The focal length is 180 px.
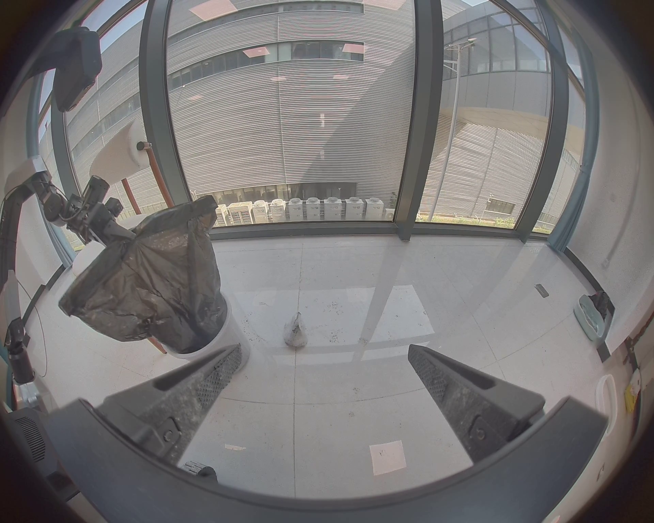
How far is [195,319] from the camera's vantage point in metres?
0.358

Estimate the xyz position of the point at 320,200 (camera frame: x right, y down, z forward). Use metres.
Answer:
(-0.040, -0.400, 1.088)

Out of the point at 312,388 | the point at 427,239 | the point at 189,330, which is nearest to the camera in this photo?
the point at 189,330

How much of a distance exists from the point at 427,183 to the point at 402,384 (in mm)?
1143

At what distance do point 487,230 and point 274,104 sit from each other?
1.786m

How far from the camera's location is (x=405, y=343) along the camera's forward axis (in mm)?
600

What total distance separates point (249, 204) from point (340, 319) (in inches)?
36.09

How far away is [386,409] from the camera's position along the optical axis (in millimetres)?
429

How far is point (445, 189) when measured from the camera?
1.042 meters

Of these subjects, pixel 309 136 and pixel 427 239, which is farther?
pixel 427 239

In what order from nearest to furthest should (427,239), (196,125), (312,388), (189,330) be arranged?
(189,330) → (312,388) → (196,125) → (427,239)

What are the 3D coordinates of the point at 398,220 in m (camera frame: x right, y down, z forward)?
(0.480, -0.283, 1.122)

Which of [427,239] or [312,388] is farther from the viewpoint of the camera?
[427,239]

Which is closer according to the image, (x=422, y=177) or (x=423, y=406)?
(x=423, y=406)

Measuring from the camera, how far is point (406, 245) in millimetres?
1068

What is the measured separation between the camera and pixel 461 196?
1.074m

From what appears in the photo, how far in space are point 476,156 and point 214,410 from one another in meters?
1.897

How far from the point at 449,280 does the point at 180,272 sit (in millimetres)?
1111

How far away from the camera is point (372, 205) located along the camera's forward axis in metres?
1.124

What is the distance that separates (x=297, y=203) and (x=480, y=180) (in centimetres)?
135.8

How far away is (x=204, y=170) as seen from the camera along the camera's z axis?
88.4 centimetres

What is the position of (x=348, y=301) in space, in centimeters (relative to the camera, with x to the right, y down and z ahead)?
(9.6, 16.7, 75.5)

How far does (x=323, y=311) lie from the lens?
0.719 metres
